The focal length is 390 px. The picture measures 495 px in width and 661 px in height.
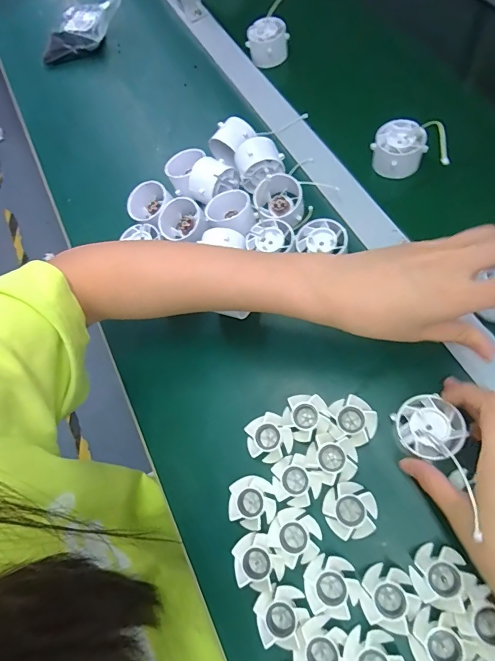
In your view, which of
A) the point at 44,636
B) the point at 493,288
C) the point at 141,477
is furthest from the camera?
the point at 141,477

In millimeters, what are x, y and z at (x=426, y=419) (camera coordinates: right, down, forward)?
(143, 71, 315)

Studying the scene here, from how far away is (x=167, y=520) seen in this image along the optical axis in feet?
1.38

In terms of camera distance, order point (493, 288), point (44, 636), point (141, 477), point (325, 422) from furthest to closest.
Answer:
1. point (141, 477)
2. point (325, 422)
3. point (493, 288)
4. point (44, 636)

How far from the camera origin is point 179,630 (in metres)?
0.35

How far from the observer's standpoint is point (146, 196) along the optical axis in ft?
1.54

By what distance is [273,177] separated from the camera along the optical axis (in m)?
0.42

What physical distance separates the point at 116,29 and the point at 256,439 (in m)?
0.67

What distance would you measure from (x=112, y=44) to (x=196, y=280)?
1.780 ft

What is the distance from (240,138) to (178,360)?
25.8 cm

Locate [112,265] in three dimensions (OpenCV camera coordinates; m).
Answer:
(-0.107, -0.052, 0.313)

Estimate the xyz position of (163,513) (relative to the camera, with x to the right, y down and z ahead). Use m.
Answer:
(-0.089, 0.194, 0.419)

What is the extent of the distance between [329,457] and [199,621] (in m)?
0.20

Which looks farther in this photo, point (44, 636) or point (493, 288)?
point (493, 288)

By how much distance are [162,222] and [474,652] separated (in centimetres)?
46.9

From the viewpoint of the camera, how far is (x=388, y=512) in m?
0.33

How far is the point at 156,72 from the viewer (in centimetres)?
55.0

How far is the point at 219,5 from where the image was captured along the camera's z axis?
649 mm

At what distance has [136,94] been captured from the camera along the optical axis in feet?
1.87

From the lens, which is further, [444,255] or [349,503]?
[349,503]

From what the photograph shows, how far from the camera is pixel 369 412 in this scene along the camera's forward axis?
1.112 feet

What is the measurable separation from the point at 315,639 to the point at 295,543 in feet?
0.21
